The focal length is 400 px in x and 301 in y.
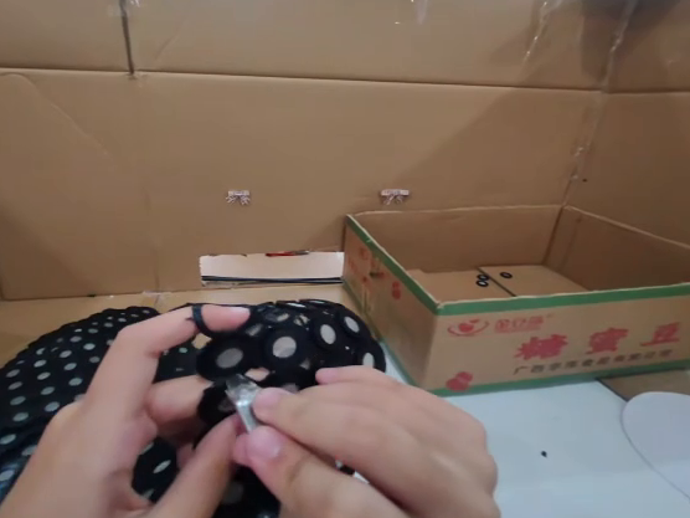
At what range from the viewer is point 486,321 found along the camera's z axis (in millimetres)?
440

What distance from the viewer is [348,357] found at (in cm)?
19.7

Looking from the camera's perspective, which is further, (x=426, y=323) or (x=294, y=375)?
(x=426, y=323)

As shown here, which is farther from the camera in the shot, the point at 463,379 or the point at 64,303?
the point at 64,303

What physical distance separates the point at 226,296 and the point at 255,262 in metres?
0.21

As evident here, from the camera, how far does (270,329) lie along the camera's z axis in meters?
0.17

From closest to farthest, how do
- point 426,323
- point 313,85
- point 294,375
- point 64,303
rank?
point 294,375, point 426,323, point 313,85, point 64,303

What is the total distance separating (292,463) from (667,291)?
502mm

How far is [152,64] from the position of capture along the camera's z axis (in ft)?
1.36

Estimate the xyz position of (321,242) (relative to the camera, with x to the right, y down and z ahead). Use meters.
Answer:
(-0.043, -0.038, 0.660)

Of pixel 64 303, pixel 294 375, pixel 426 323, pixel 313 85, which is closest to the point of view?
pixel 294 375

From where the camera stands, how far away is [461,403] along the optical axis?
1.674ft

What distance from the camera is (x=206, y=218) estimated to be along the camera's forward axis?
576mm

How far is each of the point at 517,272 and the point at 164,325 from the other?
0.74 metres

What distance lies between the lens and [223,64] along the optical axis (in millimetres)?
439

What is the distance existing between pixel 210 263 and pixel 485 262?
0.55 m

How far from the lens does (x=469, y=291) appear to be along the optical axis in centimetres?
71.5

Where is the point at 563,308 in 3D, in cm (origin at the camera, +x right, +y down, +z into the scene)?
(21.9, 6.2, 45.9)

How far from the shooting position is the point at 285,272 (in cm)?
76.0

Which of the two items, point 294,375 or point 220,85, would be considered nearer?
point 294,375

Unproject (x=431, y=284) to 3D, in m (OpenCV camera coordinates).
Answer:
(0.142, 0.052, 0.730)

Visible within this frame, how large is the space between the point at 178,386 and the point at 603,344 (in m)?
0.50

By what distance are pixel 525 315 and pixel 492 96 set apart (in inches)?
16.32
